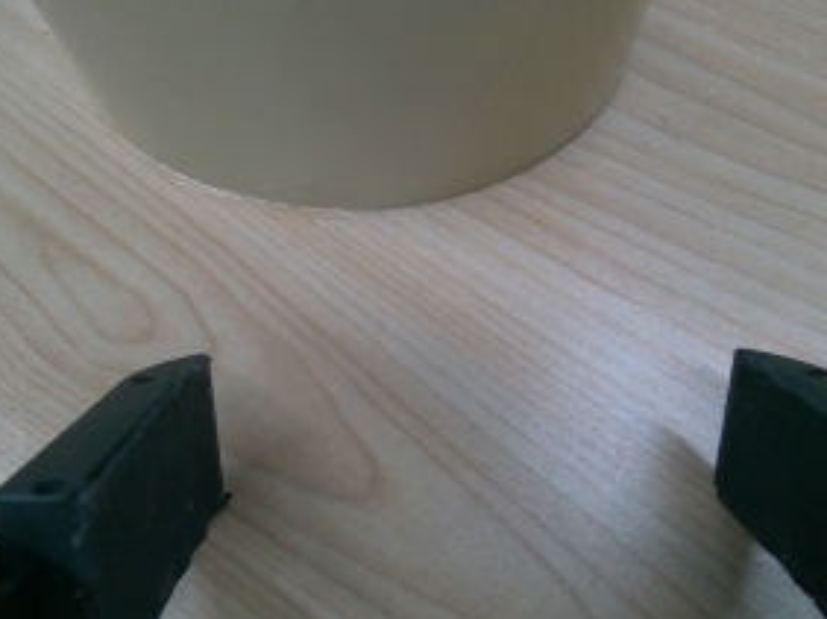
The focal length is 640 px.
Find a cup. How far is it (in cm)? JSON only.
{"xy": [318, 98], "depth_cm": 10.4}
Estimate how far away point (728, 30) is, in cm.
15.6
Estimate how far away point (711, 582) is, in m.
0.094
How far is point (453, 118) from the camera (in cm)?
11.1
